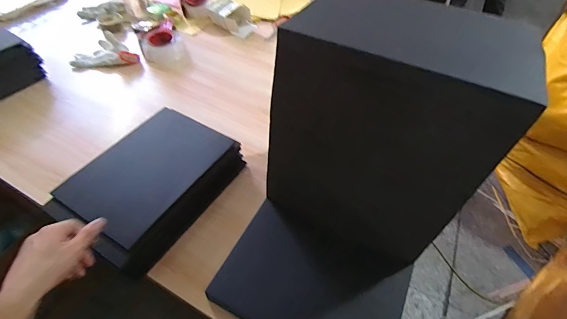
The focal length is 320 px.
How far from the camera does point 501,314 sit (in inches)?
52.26

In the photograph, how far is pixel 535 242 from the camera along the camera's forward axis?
5.096 ft

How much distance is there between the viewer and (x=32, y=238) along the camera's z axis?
443mm

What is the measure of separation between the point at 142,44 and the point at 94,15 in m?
0.299

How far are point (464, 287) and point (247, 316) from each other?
4.167 feet

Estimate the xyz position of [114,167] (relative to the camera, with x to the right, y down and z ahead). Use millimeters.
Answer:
(-337, 16, 640)

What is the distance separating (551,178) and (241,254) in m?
1.604

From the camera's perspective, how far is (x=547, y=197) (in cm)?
150.9

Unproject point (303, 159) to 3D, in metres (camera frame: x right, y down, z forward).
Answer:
(0.035, 0.000, 0.555)

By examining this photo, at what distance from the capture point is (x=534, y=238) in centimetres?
155.7

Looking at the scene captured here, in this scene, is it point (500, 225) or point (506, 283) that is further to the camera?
point (500, 225)

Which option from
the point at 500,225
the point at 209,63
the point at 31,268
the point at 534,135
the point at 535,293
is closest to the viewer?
the point at 31,268

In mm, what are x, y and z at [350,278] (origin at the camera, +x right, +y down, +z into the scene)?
(109, 192, 521)

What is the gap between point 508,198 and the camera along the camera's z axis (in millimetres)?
1654

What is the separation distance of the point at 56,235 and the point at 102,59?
707mm

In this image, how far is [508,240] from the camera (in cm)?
160.6

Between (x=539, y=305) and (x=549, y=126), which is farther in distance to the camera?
(x=549, y=126)

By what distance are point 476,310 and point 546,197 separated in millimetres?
660

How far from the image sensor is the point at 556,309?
1109 millimetres

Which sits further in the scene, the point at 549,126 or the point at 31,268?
the point at 549,126

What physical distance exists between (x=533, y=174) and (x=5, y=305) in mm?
1929

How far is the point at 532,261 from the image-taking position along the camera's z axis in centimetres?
152.1

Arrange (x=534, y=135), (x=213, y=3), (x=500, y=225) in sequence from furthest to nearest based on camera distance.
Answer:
(x=500, y=225) > (x=534, y=135) > (x=213, y=3)
